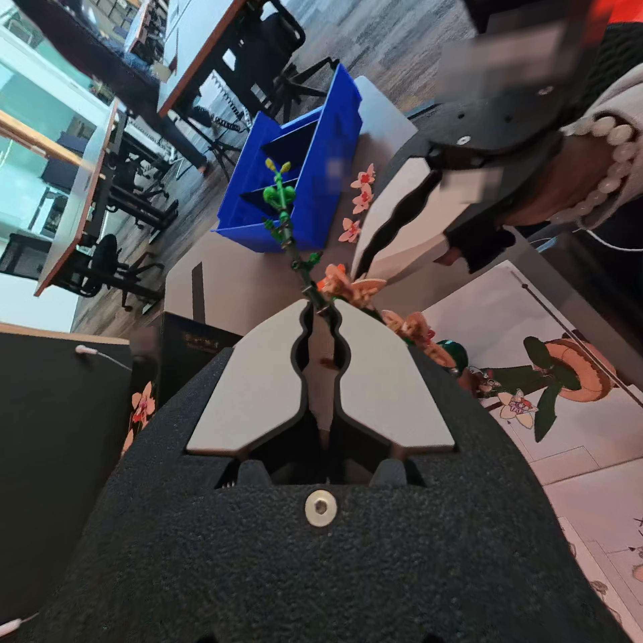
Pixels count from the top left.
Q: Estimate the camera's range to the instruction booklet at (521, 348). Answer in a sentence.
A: The depth at the instruction booklet at (521, 348) is 26.5 cm.
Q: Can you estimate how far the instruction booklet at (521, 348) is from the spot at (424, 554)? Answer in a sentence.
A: The distance from the spot at (424, 554) to the instruction booklet at (521, 348) is 28.5 cm.
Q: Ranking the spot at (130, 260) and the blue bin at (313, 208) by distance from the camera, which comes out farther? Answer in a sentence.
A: Of the spot at (130, 260) and the blue bin at (313, 208), the camera is farther from the spot at (130, 260).
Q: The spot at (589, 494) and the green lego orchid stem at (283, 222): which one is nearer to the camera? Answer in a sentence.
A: Comparing how far the spot at (589, 494) and the green lego orchid stem at (283, 222) are from the camera, the nearer is the green lego orchid stem at (283, 222).
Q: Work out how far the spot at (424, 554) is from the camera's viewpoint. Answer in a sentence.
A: Relative to the camera, the spot at (424, 554) sits at a depth of 4.4 cm.
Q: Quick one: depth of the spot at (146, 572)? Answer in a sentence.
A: The picture puts the spot at (146, 572) at a depth of 4.3 cm.
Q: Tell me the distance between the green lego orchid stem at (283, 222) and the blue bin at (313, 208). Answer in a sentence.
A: A straight line from the green lego orchid stem at (283, 222) to the blue bin at (313, 208) would be 26.6 cm long.
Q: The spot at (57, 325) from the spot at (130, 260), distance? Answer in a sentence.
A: The Euclidean distance from the spot at (57, 325) to the spot at (130, 260) measures 180.4 cm.
